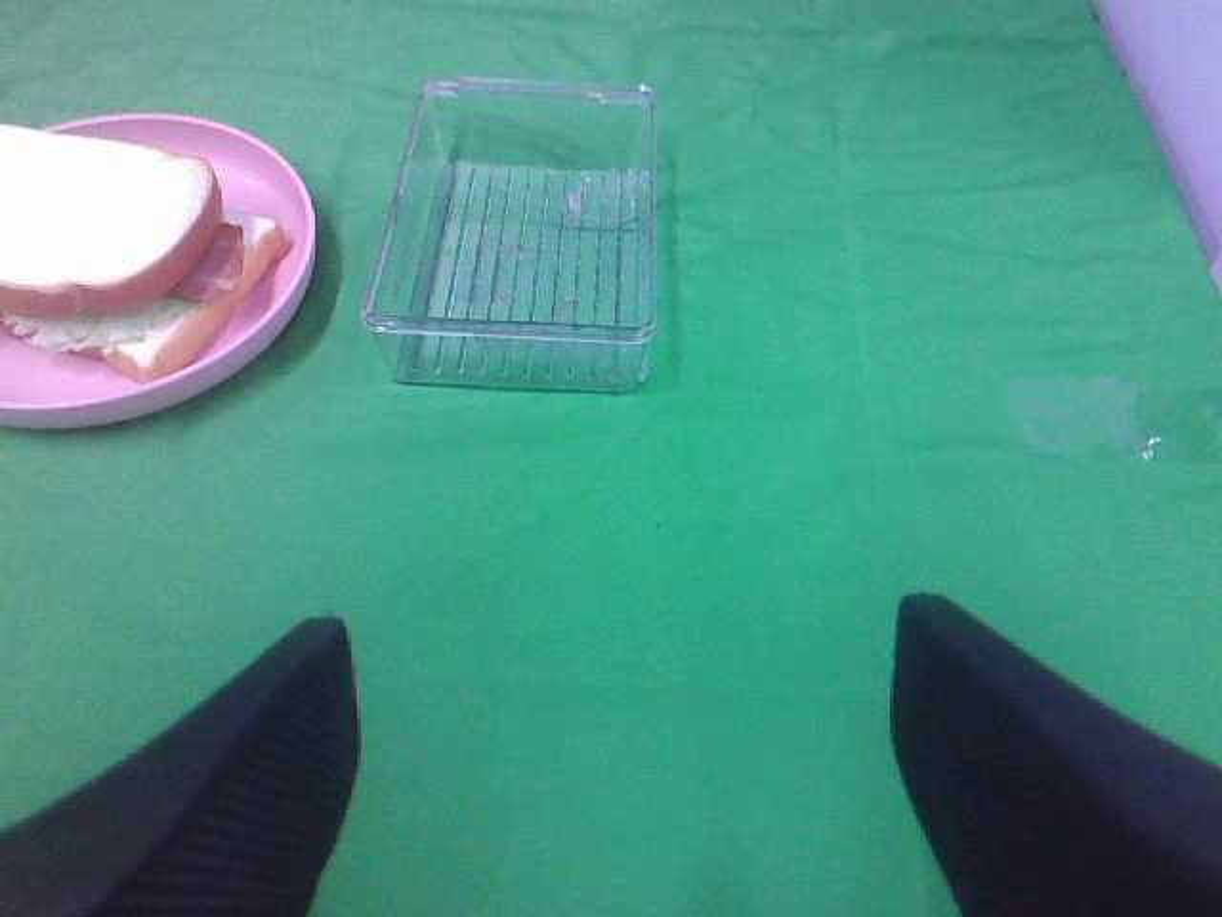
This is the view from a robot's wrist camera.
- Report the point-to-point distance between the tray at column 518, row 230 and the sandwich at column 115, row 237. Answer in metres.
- 0.198 meters
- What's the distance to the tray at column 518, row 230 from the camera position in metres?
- 0.529 meters
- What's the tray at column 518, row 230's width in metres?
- 0.145 meters
